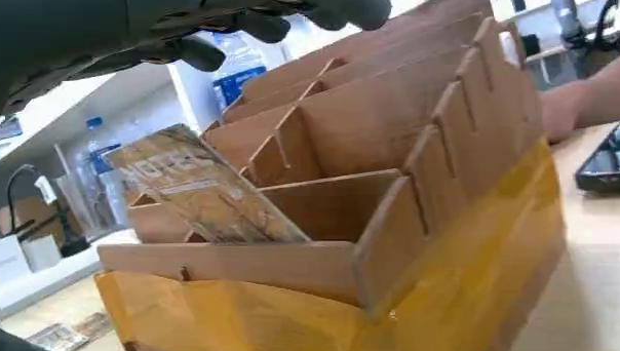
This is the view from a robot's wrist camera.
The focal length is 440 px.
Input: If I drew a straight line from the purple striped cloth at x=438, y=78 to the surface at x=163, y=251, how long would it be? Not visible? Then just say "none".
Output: none
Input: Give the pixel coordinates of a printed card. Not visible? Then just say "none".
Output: x=196, y=192
